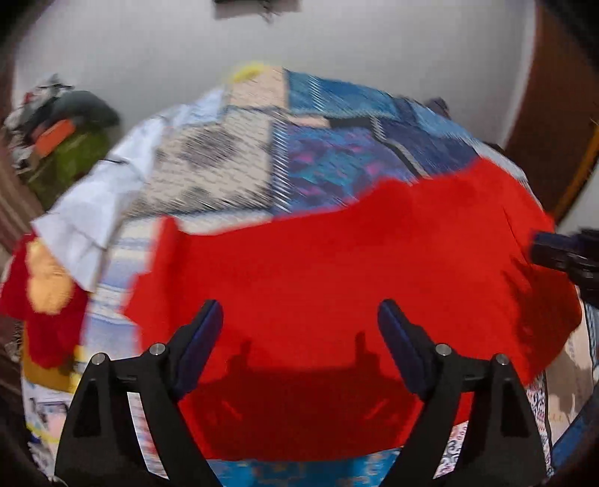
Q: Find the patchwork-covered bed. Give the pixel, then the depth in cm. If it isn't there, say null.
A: 318,150, 38 cm
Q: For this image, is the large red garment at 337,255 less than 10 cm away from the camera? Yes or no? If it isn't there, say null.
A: No
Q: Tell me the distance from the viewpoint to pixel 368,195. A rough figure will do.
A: 24 cm
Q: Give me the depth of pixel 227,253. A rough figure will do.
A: 22 cm
